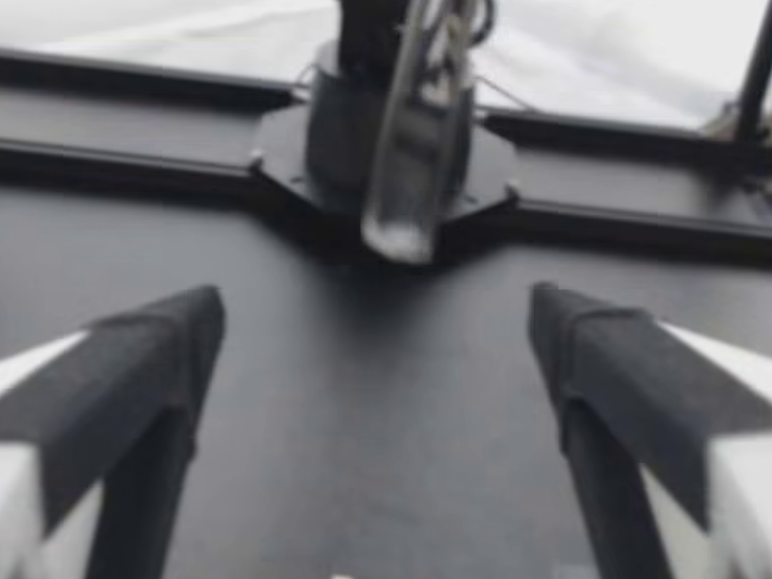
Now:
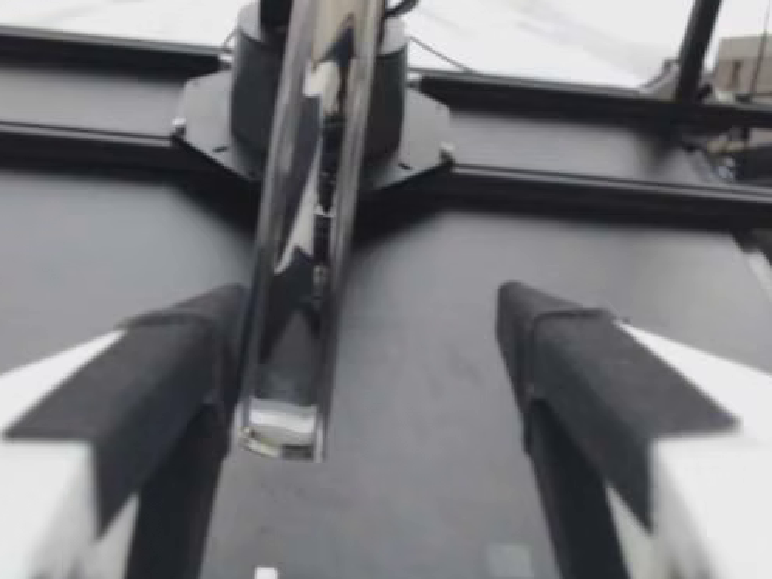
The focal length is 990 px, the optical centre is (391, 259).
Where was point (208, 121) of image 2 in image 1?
[284, 153]
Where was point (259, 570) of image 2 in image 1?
[334, 578]
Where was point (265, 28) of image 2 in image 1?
[343, 66]
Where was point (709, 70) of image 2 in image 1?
[768, 113]
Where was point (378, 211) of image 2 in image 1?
[444, 243]
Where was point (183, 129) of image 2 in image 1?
[260, 160]
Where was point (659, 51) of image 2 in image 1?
[720, 95]
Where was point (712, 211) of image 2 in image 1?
[770, 251]
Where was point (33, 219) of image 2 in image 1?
[120, 242]
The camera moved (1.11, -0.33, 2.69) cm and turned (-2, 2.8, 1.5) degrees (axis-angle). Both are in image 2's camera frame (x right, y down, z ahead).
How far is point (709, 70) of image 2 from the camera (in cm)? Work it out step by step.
Match in image 1: (768, 113)
Lens distortion: small
Without the rotation = (768, 113) rotated by (2, -2.8, -1.5) degrees = (711, 71)
Disparity in x = 711 - 709 = 2 px, too small to triangulate
Depth by eye ≈ 83.4 cm
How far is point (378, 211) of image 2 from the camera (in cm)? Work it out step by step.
Match in image 1: (444, 243)
Lens distortion: small
Without the rotation = (444, 243) rotated by (2, -2.8, -1.5) degrees = (395, 208)
Disparity in x = 395 - 378 = 17 px
Pixels from centre = 395 - 391 = 4 px
Depth = (focal length × move right - pixels from centre × move ahead) / disparity = (990 × 1.11 - 4 × 2.69) / 17 = (1098.9 - 10.76) / 17 = 1088.14 / 17 = 64.0 cm
